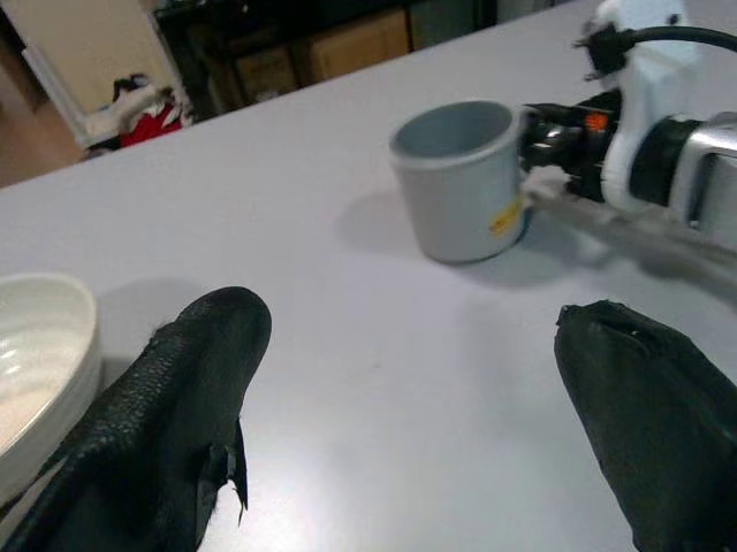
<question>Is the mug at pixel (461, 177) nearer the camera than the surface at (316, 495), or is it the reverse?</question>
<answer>the surface at (316, 495)</answer>
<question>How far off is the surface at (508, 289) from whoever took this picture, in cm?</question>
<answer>approximately 28.1 cm</answer>
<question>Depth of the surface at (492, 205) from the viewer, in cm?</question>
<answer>approximately 27.4 cm</answer>
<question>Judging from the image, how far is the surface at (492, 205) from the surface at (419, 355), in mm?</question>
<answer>approximately 97 mm</answer>
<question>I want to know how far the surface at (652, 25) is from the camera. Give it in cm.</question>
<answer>approximately 22.1 cm</answer>
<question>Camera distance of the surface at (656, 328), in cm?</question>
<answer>approximately 7.6 cm</answer>
